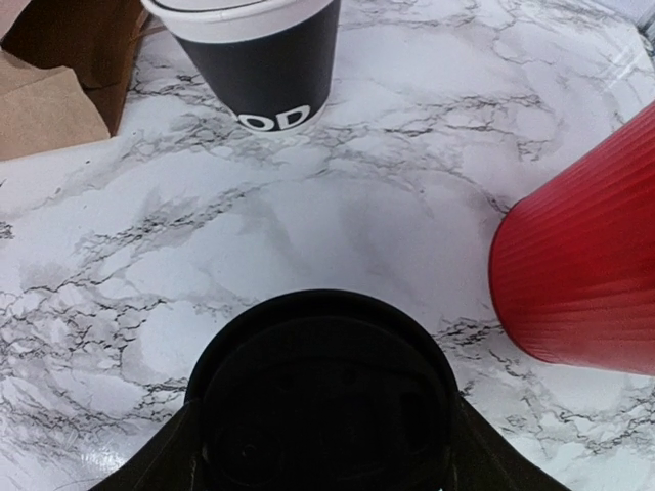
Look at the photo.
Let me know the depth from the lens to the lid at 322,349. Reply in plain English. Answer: Estimated at 92 millimeters.
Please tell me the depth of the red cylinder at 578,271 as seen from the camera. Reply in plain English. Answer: Roughly 106 millimeters.
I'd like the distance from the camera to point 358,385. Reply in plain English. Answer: Roughly 88 millimeters from the viewpoint.
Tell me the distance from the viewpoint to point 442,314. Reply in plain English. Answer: That's 178 millimeters.
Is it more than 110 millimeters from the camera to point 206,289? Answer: Yes
